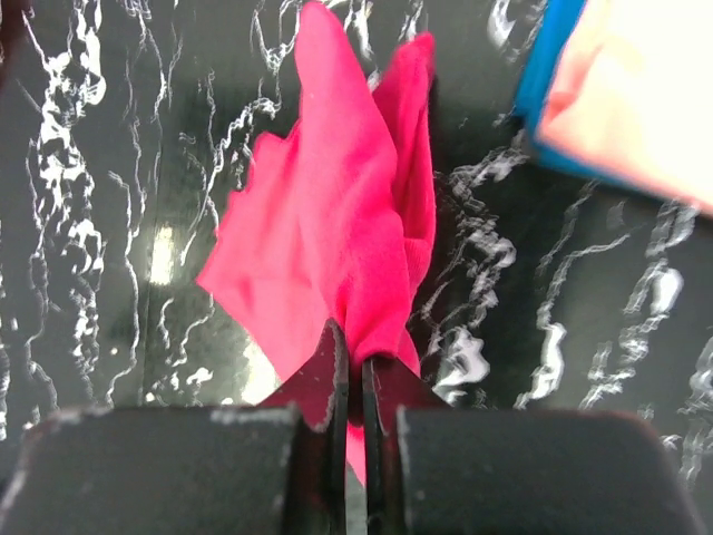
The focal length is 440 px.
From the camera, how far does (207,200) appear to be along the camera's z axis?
0.324 m

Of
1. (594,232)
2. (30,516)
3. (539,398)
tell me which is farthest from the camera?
(539,398)

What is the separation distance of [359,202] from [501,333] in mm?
180

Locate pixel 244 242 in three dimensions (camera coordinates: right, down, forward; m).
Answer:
(-0.083, -0.021, 0.312)

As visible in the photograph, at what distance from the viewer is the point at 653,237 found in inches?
10.48

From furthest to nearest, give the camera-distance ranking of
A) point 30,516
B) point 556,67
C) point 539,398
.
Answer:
point 539,398
point 556,67
point 30,516

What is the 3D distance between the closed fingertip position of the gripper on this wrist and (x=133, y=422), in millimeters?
117

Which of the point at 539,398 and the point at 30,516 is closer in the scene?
the point at 30,516

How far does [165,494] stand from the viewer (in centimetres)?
3.0

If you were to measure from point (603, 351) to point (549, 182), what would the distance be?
0.378ft

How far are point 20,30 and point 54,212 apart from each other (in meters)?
0.141

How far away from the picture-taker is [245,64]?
30.4cm

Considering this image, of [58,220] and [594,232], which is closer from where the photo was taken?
[594,232]

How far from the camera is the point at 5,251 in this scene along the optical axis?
1.216 feet

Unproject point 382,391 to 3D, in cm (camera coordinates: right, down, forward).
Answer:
(0.4, 2.4, 8.7)

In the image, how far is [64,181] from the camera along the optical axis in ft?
1.143

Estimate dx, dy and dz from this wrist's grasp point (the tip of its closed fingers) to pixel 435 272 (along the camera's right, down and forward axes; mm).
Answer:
(52, -19, 148)

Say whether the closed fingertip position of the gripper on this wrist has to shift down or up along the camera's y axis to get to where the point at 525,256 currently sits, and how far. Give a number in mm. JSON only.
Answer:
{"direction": "up", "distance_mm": 29}

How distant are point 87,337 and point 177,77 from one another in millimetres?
225

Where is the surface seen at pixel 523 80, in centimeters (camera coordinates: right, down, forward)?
(9.8, -11.6, 26.3)

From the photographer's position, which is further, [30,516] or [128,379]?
[128,379]

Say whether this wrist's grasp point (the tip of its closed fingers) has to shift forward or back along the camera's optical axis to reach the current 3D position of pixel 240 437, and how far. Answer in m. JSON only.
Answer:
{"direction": "back", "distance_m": 0.112}

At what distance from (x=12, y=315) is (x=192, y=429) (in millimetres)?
454

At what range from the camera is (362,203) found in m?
0.156

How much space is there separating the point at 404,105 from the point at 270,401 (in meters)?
0.213

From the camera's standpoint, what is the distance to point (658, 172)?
21.5cm

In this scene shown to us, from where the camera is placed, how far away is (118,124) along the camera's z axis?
33.1 cm
